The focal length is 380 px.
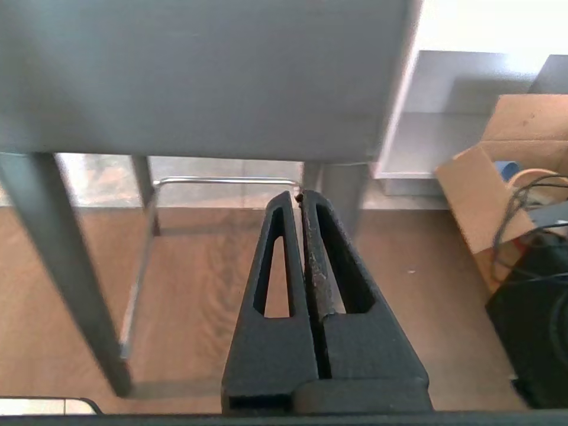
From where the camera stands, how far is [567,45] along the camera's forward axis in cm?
85.0

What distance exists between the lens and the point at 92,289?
524mm

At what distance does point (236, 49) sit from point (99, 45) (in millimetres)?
103

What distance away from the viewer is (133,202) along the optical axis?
3.608 feet

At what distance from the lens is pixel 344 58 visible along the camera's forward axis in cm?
29.6

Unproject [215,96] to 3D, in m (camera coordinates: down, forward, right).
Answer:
(-0.096, 0.312, -0.056)

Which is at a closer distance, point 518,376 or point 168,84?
point 168,84

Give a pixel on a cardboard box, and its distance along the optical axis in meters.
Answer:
(528, 171), 0.963 meters

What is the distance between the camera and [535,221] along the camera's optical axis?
2.625 feet

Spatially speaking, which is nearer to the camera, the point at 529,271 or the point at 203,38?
the point at 203,38

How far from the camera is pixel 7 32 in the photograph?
27.2cm

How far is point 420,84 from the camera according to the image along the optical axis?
4.171 ft

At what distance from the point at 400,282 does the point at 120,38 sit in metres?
0.848

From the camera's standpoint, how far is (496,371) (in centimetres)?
80.4

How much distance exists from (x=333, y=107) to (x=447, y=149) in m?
0.932

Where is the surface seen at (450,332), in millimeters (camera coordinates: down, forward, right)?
(269, 866, 376)

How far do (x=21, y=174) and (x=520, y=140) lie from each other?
108.9 cm
